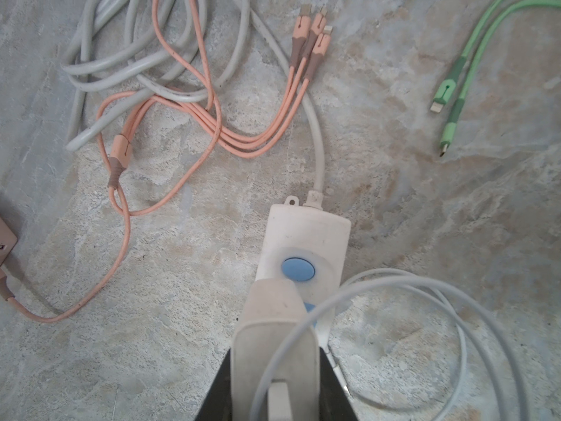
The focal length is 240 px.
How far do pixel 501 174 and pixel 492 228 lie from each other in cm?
3.4

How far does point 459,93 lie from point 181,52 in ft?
0.69

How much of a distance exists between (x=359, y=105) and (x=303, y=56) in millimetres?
53

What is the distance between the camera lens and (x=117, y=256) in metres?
0.19

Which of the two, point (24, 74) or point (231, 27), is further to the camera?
point (24, 74)

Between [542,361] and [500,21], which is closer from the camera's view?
[542,361]

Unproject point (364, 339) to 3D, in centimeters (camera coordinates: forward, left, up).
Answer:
(15.6, -5.7, -8.2)

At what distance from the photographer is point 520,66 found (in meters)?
0.17

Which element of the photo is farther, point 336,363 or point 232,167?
point 232,167

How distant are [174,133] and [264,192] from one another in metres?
0.09

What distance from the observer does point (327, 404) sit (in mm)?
62

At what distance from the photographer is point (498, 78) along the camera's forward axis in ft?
0.55

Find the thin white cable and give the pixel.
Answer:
(463,351)

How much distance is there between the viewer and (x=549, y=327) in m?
0.14

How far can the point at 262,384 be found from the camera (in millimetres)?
65

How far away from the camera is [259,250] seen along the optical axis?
0.576ft

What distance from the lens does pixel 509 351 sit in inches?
5.61

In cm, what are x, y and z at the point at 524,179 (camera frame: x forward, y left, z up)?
(15.6, -15.7, 1.8)
